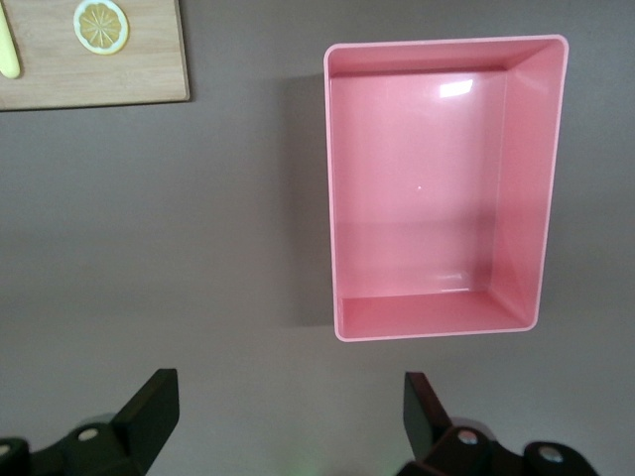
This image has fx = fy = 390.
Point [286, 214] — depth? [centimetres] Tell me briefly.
Roughly 50.8 centimetres from the viewpoint.

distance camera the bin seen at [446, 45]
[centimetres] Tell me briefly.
Roughly 37.3 centimetres.

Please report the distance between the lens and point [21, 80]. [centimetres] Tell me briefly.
Depth: 44.8 centimetres.

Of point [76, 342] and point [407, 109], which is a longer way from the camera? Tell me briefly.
point [76, 342]

